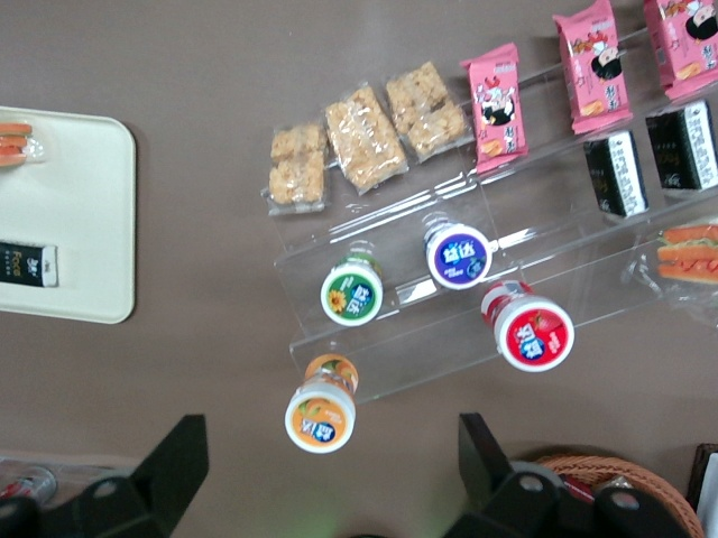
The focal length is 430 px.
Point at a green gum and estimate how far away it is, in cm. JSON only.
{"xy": [351, 291], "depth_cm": 38.3}
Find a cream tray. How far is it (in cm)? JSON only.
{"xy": [67, 202], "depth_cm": 55.7}
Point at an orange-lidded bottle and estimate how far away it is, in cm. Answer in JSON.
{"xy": [322, 411], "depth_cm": 33.6}
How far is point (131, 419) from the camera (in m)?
0.612
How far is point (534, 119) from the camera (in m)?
0.505
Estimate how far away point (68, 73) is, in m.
0.531
